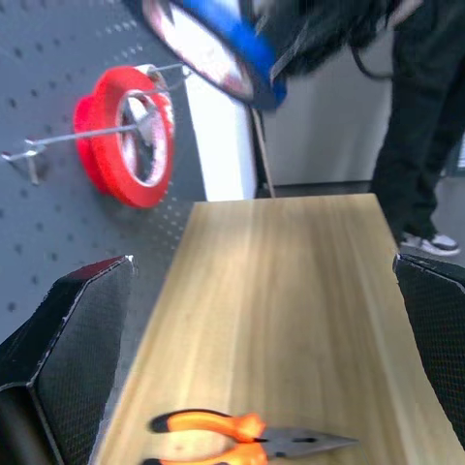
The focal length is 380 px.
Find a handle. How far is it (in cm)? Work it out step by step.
Position in the image: (245, 428)
Edge pixels: (152, 419), (264, 429)
Span in the image = √((264 - 152)² + (429 - 419)²) = 112 px
Real span ≈ 9.1 cm
Depth = focal length · real span / span in the image = 380 · 9.1 / 112 = 30.9 cm
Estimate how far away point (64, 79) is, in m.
0.29
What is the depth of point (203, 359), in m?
0.36
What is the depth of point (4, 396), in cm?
5.6
